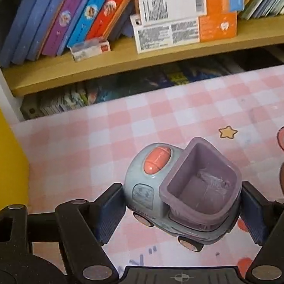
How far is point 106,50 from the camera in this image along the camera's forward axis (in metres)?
0.401

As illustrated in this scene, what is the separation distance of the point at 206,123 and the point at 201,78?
19.7 centimetres

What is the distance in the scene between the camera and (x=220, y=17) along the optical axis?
0.358 metres

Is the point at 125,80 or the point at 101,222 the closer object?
the point at 101,222

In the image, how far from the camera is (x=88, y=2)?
37.4cm

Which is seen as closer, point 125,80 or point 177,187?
point 177,187

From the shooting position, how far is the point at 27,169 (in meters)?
0.317

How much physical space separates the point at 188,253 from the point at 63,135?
21.1 centimetres

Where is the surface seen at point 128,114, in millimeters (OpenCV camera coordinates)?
(-17, -33, 357)

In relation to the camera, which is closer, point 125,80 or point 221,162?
point 221,162

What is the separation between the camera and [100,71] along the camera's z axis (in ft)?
1.245

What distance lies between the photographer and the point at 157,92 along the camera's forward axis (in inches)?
14.98

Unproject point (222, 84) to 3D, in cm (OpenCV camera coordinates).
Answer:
(10.6, -7.7, 37.1)

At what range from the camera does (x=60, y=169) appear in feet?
1.025

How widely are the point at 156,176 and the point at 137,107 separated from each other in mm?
248

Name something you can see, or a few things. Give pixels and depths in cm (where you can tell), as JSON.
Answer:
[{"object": "wooden bookshelf", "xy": [182, 54], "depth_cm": 37.7}, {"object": "small toy truck", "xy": [183, 196]}]

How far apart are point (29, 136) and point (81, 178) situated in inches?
4.46

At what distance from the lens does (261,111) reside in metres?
0.320
